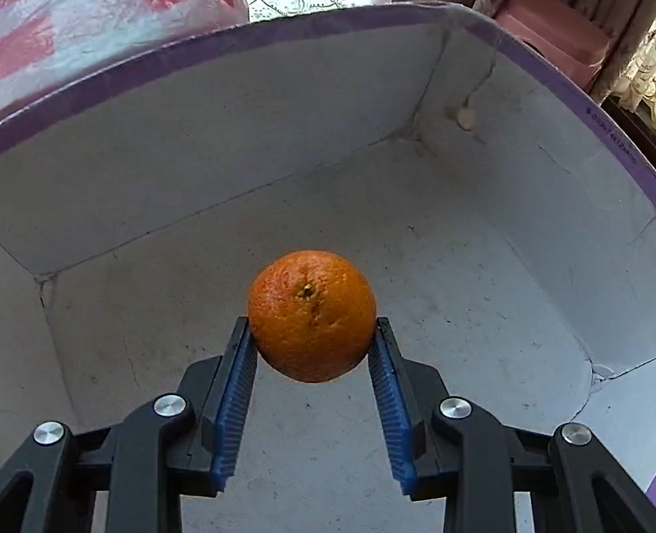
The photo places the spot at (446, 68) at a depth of 23 centimetres.
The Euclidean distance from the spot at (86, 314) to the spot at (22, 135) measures 11 centimetres.
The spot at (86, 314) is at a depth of 20 centimetres.
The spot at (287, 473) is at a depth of 19 centimetres.
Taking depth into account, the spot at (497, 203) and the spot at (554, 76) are 10 centimetres apart.
